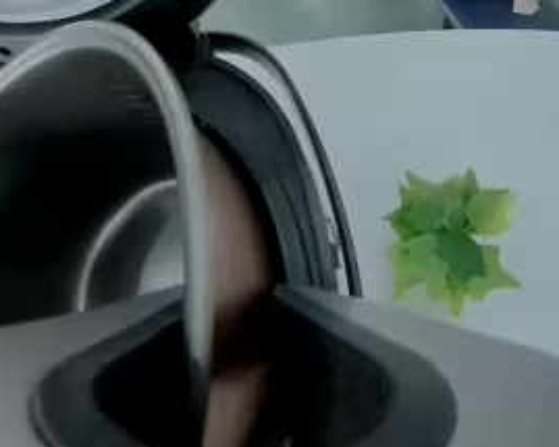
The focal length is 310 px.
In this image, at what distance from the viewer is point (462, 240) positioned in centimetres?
21.5

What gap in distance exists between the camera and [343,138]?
32.6 centimetres

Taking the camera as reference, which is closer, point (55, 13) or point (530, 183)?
point (55, 13)

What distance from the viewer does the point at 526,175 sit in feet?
0.933

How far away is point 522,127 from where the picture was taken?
29.4 cm

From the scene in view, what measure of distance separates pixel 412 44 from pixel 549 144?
0.202 m

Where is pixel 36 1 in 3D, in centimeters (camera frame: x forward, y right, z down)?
(11.4, -13.7, -11.5)

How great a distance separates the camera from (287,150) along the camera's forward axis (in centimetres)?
13.4

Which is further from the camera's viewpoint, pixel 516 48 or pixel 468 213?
pixel 516 48

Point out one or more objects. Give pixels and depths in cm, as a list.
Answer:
- green leafy sprig (451, 233): 21.5 cm

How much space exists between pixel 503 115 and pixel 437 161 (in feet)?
0.344

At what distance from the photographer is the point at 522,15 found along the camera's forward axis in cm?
66.4

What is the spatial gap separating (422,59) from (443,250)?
0.254 m

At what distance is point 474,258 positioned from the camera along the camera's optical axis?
21.3 centimetres

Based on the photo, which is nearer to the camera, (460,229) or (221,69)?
(221,69)

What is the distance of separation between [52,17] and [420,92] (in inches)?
14.04

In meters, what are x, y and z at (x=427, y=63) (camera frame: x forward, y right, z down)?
(0.329, 0.185, -0.185)

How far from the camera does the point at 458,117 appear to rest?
1.015ft
